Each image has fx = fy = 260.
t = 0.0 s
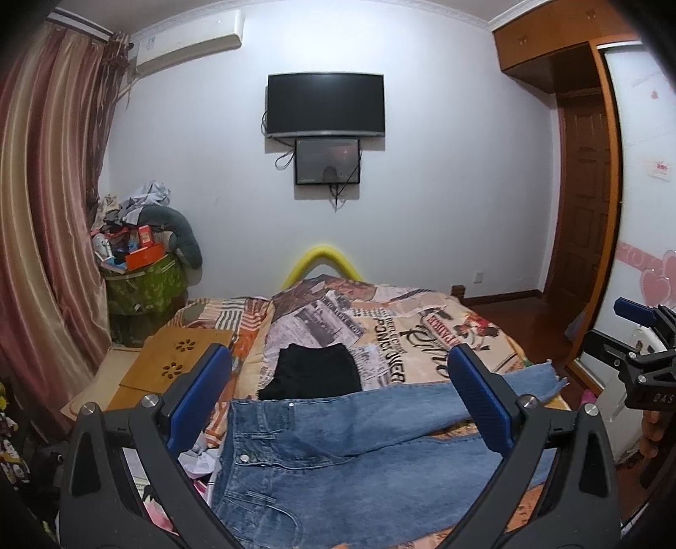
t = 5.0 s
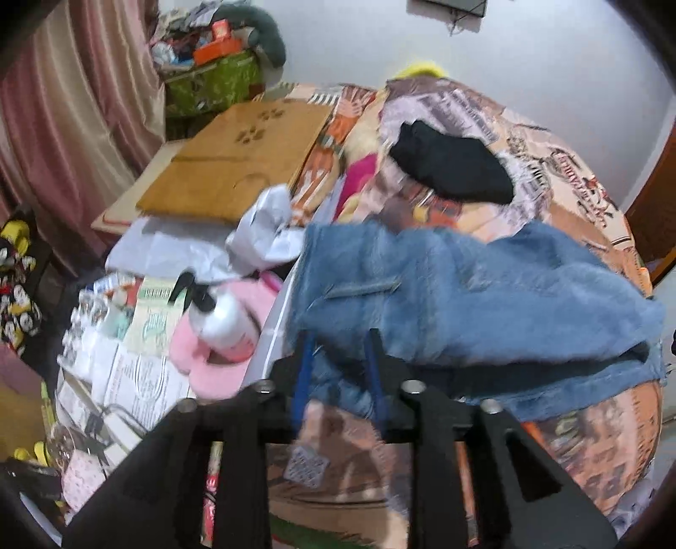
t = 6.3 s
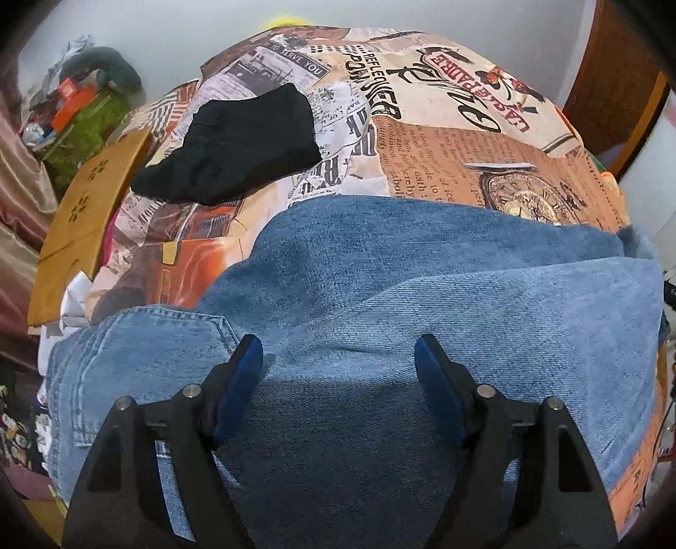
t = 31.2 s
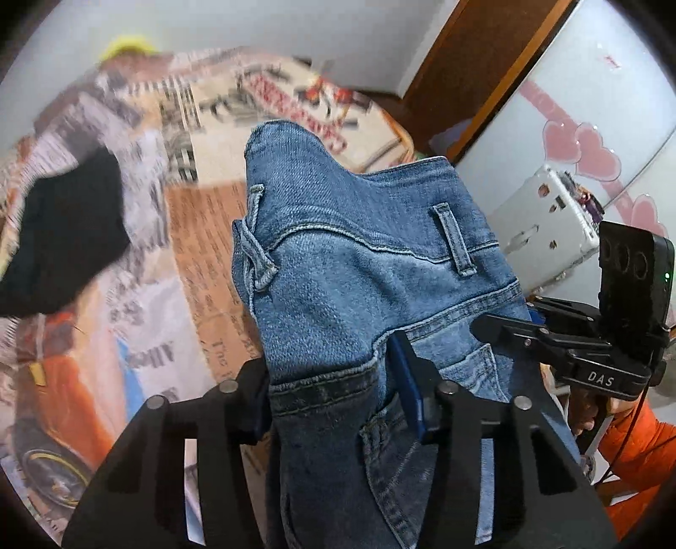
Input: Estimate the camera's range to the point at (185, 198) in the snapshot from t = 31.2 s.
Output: 0.23 m.
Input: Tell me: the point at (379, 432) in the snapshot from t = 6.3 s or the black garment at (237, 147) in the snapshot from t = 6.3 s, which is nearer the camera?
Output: The point at (379, 432) in the snapshot from t = 6.3 s.
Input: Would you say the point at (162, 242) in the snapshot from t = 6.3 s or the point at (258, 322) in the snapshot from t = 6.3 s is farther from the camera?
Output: The point at (162, 242) in the snapshot from t = 6.3 s.
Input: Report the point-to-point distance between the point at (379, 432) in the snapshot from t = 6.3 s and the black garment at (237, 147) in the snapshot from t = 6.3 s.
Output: 0.34 m.
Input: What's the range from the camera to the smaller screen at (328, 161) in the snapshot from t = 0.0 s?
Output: 1.45 m.
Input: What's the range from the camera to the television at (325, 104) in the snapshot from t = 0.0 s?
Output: 1.32 m.
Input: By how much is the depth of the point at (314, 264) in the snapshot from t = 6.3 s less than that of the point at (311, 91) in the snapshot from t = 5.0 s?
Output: 0.64 m.
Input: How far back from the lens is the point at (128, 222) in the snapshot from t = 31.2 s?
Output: 0.24 m.
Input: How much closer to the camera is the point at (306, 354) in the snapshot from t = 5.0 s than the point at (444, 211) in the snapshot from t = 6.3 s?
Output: 0.07 m.
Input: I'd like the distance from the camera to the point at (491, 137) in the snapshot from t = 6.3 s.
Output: 0.25 m.
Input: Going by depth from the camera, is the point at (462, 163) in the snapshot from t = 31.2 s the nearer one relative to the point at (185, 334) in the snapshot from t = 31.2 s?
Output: Nope.
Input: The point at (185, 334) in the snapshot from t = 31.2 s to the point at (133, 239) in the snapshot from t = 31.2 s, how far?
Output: 0.15 m.
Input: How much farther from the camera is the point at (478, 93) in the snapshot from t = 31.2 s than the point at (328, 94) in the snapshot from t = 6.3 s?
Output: 0.98 m.
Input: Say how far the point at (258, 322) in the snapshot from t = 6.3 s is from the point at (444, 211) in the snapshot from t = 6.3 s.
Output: 0.14 m.
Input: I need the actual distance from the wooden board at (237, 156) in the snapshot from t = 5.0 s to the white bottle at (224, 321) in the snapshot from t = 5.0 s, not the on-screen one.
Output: 0.37 m.
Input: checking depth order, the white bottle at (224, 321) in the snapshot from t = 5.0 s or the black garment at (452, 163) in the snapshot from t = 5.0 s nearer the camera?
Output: The white bottle.
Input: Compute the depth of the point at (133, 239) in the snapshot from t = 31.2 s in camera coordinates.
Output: 0.23 m.
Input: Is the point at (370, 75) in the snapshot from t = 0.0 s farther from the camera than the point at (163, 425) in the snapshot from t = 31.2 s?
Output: Yep.
